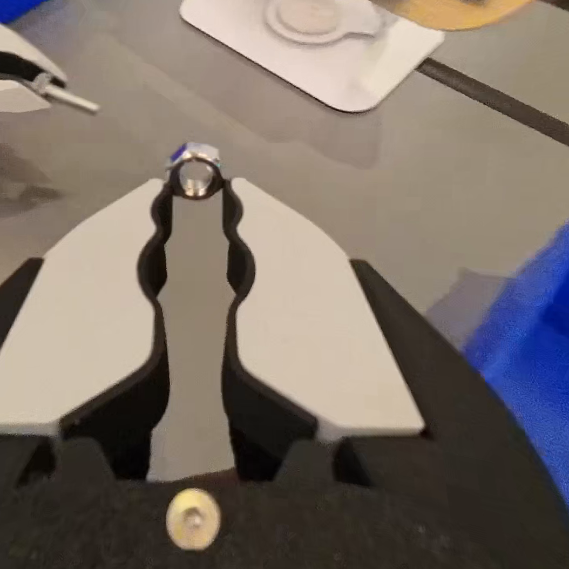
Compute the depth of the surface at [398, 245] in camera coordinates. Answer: 33.1cm
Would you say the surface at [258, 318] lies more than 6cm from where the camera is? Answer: yes
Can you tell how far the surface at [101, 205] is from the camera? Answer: 30.2cm
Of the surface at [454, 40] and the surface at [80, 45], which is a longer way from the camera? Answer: the surface at [454, 40]
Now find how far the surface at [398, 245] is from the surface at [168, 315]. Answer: 17.0cm
